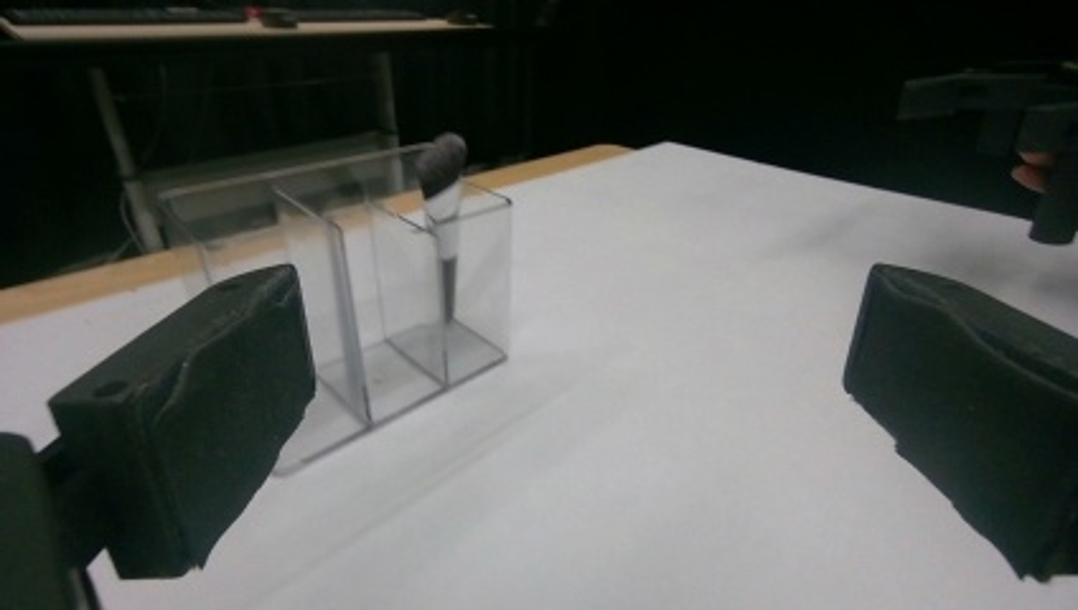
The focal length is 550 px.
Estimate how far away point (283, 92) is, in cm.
183.5
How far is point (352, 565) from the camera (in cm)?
18.4
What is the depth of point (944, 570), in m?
0.19
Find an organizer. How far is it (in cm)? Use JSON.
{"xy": [326, 217], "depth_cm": 19.0}
